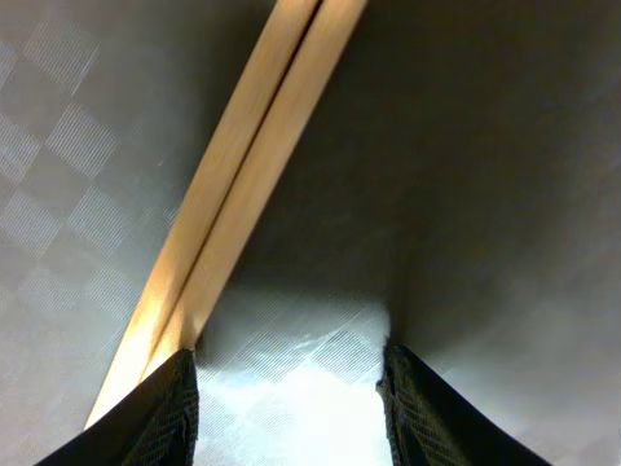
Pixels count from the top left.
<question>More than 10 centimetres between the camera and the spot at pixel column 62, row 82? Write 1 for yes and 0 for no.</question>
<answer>0</answer>
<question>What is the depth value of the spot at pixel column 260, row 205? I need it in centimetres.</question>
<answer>About 8.6 centimetres.</answer>
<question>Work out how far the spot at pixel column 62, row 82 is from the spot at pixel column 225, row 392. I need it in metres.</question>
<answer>About 0.079 metres.</answer>
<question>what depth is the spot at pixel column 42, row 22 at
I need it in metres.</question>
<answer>About 0.077 metres.</answer>
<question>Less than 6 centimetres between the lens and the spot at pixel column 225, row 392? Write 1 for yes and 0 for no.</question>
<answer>0</answer>
